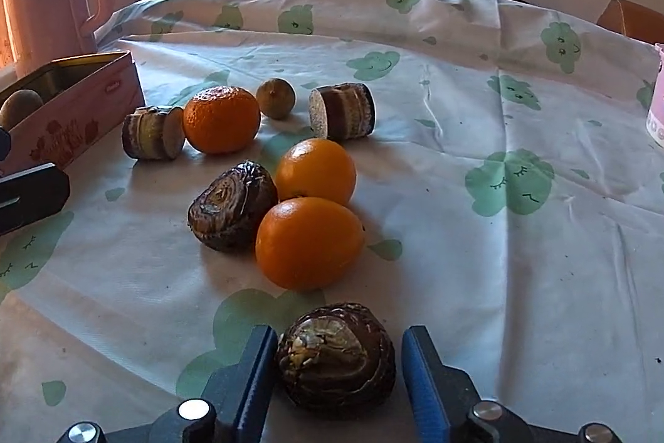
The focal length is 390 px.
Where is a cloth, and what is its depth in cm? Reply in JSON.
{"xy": [595, 278], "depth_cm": 14.4}
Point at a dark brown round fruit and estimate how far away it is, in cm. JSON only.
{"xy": [337, 354], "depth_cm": 10.2}
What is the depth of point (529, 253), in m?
0.156
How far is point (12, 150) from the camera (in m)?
0.173
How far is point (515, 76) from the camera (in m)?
0.311
